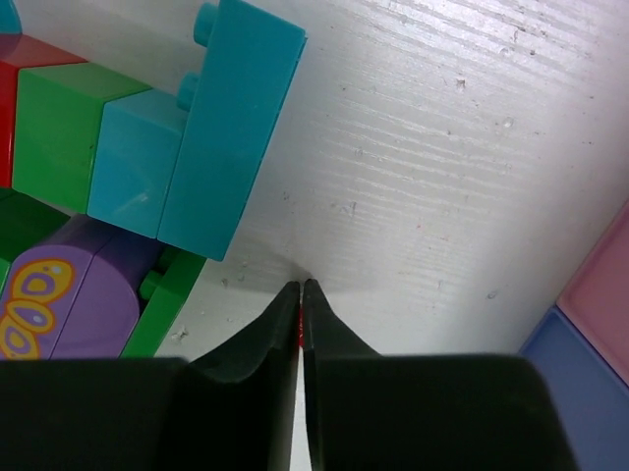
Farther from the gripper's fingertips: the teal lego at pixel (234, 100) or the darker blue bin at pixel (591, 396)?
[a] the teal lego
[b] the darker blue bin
b
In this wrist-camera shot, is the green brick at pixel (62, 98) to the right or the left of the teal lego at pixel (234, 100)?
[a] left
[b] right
a
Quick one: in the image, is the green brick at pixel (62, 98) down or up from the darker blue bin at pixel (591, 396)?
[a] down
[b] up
b
